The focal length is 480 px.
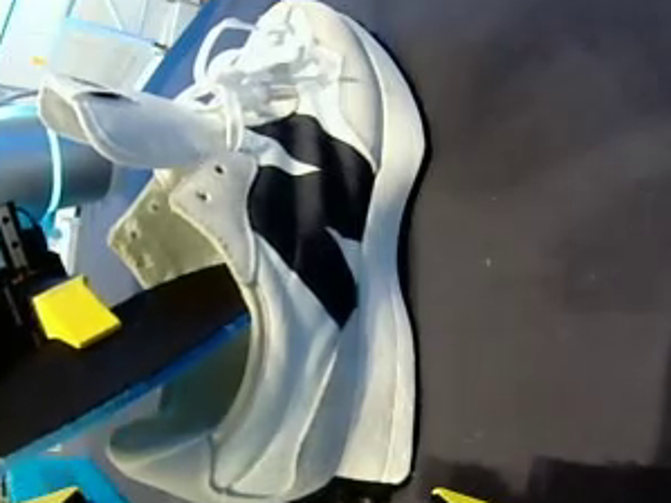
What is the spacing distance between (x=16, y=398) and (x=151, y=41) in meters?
3.440

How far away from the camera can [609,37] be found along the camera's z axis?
0.528ft

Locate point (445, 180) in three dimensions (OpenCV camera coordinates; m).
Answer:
(0.052, -0.034, 0.219)

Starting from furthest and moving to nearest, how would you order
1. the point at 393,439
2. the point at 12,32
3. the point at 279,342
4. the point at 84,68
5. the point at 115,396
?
the point at 84,68 → the point at 12,32 → the point at 393,439 → the point at 279,342 → the point at 115,396

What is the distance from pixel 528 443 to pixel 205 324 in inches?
5.09

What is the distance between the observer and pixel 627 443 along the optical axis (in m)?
0.130

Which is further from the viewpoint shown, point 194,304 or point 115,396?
point 194,304

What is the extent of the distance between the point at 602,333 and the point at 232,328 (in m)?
0.132

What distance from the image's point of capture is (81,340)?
16.5cm

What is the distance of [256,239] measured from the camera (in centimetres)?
17.9

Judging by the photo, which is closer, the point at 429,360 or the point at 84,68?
the point at 429,360

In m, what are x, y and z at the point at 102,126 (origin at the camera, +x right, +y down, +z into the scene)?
(-0.082, -0.048, 0.154)

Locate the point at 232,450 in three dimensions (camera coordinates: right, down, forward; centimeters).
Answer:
(-3.6, 7.2, 15.9)

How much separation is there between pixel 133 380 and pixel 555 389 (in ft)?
0.481

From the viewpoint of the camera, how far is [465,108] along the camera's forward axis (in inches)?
8.54

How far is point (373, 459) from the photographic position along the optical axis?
188mm

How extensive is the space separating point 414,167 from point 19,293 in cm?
21.6

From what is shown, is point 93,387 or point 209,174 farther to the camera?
point 209,174

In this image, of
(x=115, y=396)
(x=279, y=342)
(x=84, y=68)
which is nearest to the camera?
(x=115, y=396)

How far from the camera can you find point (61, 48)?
305.0 cm

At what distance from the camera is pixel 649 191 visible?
0.471ft

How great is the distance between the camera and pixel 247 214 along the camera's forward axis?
0.182 m

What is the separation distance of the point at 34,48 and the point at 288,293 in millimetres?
3976
